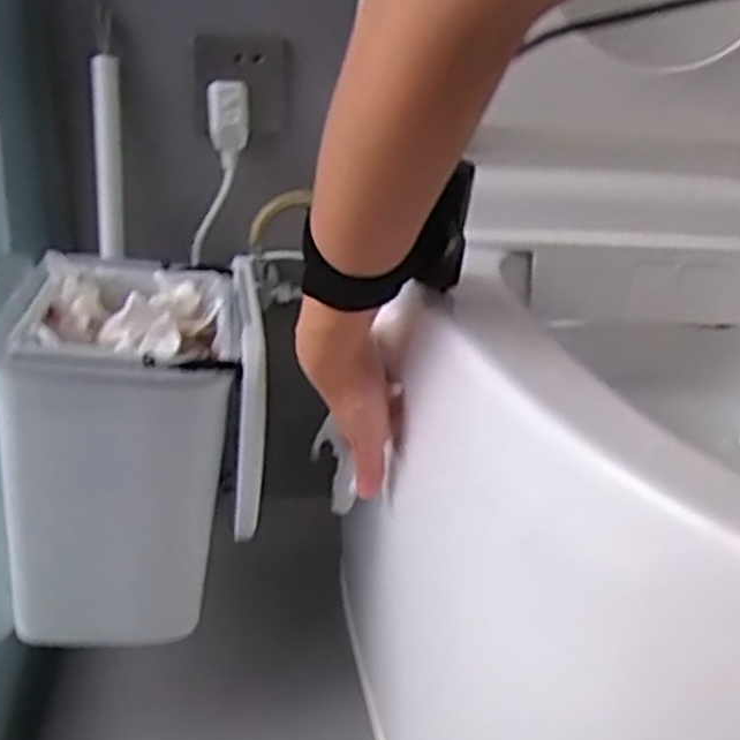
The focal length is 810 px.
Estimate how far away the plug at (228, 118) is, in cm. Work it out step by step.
Edge pixels: (224, 80), (229, 167)
Real span ≈ 7.9 cm
Span in pixels = √((229 − 224)² + (167 − 80)²) = 87 px
Depth = focal length × real span ÷ span in pixels = 810 × 7.9 ÷ 87 = 73.6 cm
